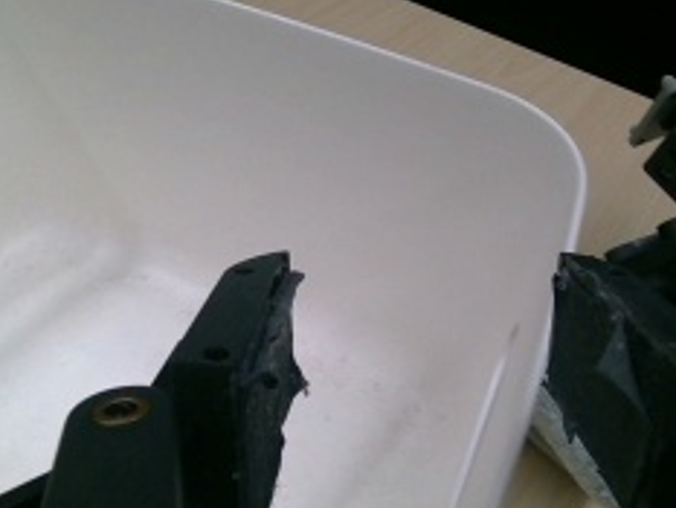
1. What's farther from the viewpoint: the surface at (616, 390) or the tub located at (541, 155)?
the tub located at (541, 155)
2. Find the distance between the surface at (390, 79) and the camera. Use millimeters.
roughly 213 millimeters
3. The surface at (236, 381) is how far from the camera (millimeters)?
roughly 76 millimeters
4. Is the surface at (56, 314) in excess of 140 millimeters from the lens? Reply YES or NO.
YES
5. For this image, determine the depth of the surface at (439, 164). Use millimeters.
roughly 224 millimeters
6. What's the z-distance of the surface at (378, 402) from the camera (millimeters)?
roughly 279 millimeters
